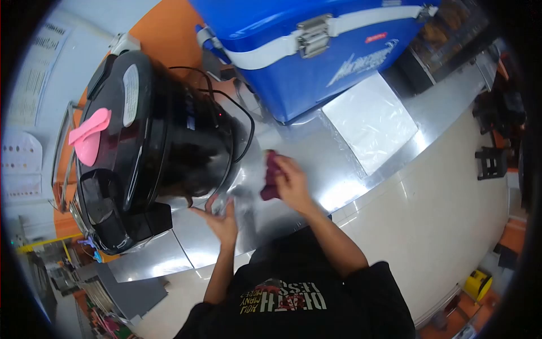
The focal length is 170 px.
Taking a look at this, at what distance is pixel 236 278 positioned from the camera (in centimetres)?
48.9

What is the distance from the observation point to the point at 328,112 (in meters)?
0.465

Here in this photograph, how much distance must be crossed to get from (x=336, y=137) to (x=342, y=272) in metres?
0.365

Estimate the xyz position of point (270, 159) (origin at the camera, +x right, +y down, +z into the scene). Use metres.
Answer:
(0.004, -0.022, 0.413)

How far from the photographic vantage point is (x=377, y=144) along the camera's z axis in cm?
45.1

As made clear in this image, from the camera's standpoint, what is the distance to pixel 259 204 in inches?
22.00

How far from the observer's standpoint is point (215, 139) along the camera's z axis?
0.513 m

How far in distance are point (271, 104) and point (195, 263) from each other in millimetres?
680

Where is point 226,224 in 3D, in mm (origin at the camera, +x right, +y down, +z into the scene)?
(-104, 136, 401)

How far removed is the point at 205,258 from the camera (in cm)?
60.2

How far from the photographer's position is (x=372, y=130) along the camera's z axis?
0.449 m

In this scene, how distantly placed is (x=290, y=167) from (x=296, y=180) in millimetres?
34

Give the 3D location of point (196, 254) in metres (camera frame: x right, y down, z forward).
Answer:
(-0.301, 0.355, 0.615)

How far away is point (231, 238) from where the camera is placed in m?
0.398

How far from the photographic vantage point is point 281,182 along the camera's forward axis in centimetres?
39.0

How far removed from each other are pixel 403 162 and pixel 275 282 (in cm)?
50.9
